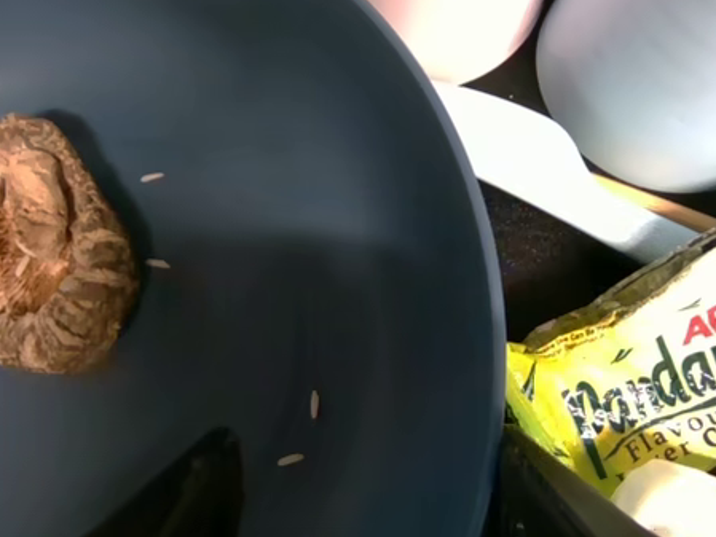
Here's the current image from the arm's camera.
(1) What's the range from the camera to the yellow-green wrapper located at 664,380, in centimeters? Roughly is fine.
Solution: The yellow-green wrapper located at 664,380 sits about 12 centimeters away.
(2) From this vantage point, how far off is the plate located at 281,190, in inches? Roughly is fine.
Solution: Its depth is about 5 inches.
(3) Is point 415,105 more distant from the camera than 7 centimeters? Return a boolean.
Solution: True
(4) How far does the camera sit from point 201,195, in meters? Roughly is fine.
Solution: Depth: 0.14 meters.
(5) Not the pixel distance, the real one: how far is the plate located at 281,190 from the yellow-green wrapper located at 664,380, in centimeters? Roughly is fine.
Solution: Around 10 centimeters, point to point.
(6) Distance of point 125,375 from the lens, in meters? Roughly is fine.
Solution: 0.14 meters from the camera.
